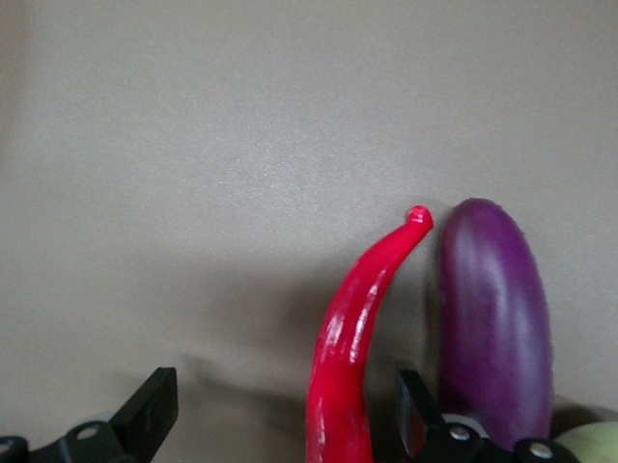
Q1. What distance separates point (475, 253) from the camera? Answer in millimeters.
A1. 142 mm.

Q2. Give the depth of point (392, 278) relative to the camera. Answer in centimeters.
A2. 15.3 cm.

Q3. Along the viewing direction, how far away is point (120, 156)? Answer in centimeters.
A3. 17.1 cm.

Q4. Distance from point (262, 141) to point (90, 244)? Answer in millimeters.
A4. 92 mm.

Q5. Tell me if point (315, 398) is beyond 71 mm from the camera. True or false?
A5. True.

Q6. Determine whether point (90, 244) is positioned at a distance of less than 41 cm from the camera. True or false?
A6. True.

